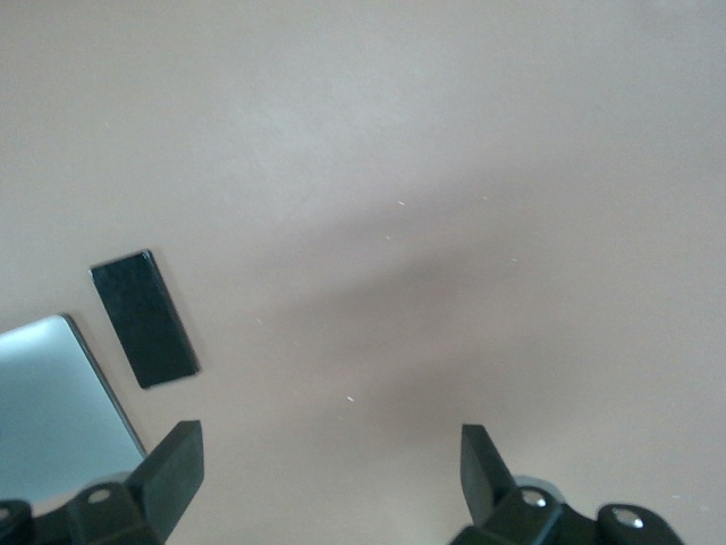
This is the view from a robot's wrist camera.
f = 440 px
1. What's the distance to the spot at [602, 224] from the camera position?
Looks like 50.6 centimeters.
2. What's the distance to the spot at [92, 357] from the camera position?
Looks like 52.1 centimeters.
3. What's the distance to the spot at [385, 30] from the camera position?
Looks like 45.2 centimeters.
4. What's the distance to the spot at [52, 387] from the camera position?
Looks like 52.0 centimeters.
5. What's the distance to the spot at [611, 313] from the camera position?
Looks like 53.2 centimeters.
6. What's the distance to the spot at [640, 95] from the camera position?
Looks like 47.5 centimeters.
